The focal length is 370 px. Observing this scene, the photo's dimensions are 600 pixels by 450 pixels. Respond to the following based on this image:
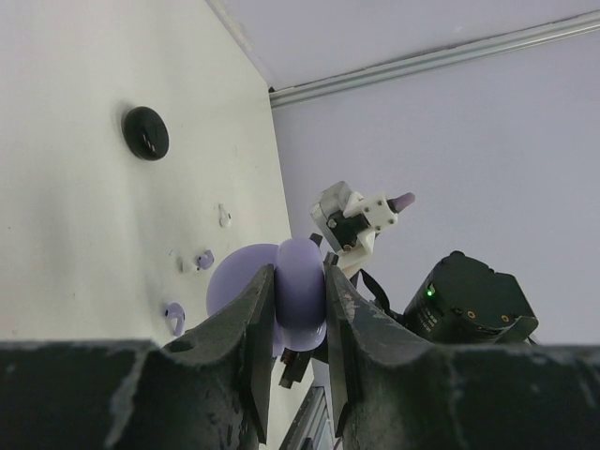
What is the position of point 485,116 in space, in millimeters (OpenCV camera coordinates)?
(414, -249, 839)

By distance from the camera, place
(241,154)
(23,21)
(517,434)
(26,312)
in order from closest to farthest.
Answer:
(517,434) < (26,312) < (23,21) < (241,154)

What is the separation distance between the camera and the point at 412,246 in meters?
0.863

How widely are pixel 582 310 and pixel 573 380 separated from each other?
965 mm

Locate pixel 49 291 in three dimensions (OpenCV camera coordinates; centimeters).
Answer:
(-15.8, 4.1, 22.2)

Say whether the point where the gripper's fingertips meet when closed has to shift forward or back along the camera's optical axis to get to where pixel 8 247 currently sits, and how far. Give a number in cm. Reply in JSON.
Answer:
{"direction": "forward", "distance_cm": 5.3}

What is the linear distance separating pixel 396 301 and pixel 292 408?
14.08 inches

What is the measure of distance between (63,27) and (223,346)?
0.308m

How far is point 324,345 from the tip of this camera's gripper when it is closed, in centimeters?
14.0

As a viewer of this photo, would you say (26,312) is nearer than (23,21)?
Yes

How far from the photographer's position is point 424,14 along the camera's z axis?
700 mm

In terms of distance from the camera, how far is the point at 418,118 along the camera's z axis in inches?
34.24

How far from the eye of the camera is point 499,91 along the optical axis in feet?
2.736

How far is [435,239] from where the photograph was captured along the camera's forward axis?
853 mm

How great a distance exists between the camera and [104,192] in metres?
0.282

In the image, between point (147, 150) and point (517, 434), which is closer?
point (517, 434)

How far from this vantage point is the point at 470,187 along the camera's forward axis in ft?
2.758

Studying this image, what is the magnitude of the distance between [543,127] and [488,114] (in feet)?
0.390

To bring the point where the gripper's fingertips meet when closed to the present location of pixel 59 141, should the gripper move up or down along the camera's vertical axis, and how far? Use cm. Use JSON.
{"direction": "up", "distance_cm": 7.7}

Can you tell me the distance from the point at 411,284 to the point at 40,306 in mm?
768

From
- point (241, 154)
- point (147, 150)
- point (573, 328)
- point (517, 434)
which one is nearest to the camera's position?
point (517, 434)

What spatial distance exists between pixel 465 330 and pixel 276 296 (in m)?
0.132

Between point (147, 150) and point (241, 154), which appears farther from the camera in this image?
point (241, 154)

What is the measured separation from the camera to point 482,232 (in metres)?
0.832

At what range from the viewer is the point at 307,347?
0.147 m

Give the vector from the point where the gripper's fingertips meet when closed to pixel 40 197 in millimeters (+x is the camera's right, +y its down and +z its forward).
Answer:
(-164, -36, 78)

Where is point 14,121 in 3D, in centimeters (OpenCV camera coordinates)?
(-17.6, -6.2, 21.8)
